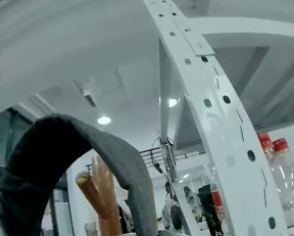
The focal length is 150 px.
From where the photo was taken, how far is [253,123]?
2.209 feet

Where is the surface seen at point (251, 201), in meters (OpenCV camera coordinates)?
(0.086, 0.065, 0.098)

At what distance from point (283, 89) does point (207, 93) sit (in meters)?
0.475

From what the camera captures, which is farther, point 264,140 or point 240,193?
point 264,140

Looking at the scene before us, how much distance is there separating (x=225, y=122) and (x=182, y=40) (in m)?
0.131

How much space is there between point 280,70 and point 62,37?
1.294 m

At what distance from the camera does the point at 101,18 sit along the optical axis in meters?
1.062

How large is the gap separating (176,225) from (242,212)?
0.539 meters

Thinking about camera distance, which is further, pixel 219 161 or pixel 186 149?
pixel 186 149

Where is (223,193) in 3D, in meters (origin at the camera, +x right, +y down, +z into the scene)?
(0.063, 0.059, 0.106)

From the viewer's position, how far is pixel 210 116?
142 millimetres

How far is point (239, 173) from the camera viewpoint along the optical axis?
0.367 ft

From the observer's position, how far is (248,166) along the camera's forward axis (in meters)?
0.113

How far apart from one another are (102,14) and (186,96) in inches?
47.32

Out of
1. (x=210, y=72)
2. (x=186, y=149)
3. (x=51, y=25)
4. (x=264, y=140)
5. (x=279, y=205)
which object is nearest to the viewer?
(x=279, y=205)

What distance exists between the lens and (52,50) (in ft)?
3.427

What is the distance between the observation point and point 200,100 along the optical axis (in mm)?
152

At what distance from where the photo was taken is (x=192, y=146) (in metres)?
0.706

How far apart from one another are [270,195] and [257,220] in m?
0.024

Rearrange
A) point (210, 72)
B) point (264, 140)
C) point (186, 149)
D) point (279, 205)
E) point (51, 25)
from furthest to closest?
point (51, 25), point (186, 149), point (264, 140), point (210, 72), point (279, 205)

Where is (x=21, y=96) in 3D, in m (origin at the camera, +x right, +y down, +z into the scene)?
(-1.023, -0.219, 1.115)

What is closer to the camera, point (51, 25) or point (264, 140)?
point (264, 140)

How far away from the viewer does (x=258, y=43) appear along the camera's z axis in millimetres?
232
